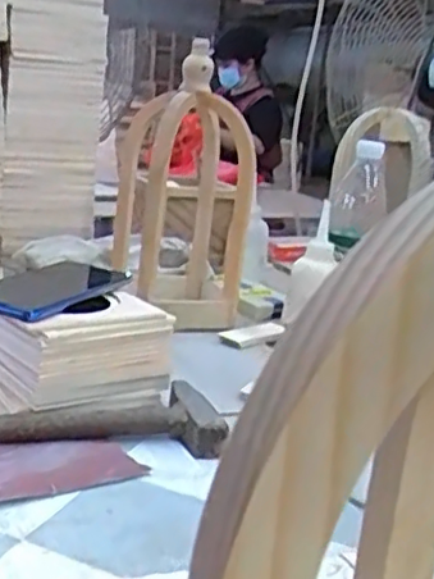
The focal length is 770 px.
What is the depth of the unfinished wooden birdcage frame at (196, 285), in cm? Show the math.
Endpoints: (198, 37), (178, 330)
Actual span ≈ 33.8 cm
Apparent span = √((198 − 178)² + (330 − 37)²) = 294 px
Depth = focal length × actual span ÷ apparent span = 770 × 33.8 ÷ 294 = 88.5 cm
